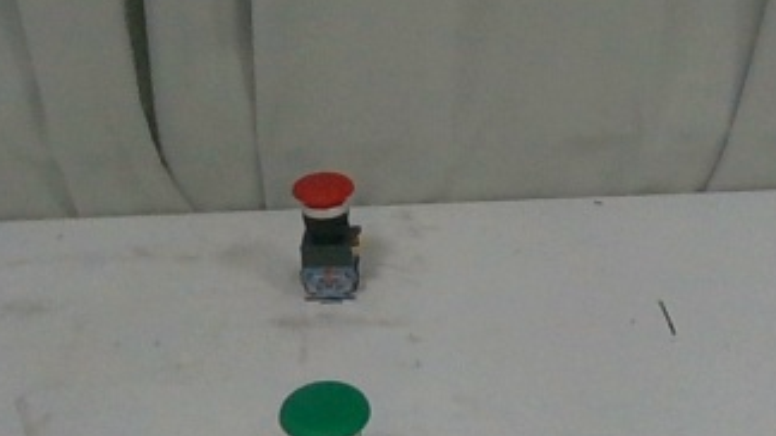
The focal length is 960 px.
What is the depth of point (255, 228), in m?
0.694
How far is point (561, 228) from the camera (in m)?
0.683
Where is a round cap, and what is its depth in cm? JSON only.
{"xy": [322, 413], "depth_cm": 40.0}
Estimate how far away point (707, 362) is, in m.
0.547
